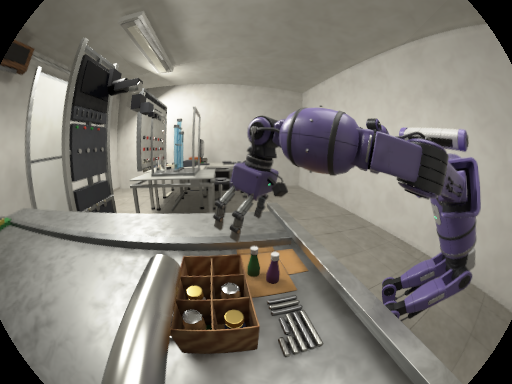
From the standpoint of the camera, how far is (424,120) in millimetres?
1457

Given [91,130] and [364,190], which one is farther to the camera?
[364,190]

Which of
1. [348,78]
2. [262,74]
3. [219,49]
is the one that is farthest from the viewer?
[262,74]

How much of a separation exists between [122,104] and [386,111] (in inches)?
274.90

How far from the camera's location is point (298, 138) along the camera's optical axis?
267mm

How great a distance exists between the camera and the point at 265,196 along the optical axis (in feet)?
1.592

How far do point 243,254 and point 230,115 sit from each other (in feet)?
16.381

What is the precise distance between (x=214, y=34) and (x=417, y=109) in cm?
346.3

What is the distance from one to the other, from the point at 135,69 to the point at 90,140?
3108mm

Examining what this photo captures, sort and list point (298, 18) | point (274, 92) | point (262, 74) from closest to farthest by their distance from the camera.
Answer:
1. point (298, 18)
2. point (262, 74)
3. point (274, 92)

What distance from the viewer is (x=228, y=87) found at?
4583mm

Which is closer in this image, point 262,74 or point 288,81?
point 262,74

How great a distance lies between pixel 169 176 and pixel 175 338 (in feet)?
7.717

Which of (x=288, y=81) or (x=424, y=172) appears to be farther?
(x=288, y=81)

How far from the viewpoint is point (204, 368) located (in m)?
0.184

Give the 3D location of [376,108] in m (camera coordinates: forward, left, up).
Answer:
(2.352, -2.202, 1.526)

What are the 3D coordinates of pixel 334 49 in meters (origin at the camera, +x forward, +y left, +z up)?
(2.208, -1.470, 2.668)

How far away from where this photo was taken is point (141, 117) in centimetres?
257.8

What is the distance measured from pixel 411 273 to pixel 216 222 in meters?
1.037

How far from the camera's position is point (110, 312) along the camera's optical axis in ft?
0.786

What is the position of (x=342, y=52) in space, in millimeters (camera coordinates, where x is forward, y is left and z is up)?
(2236, -1655, 2669)

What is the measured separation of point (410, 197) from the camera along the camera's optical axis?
1.867m

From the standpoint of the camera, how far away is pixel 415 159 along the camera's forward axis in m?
0.184
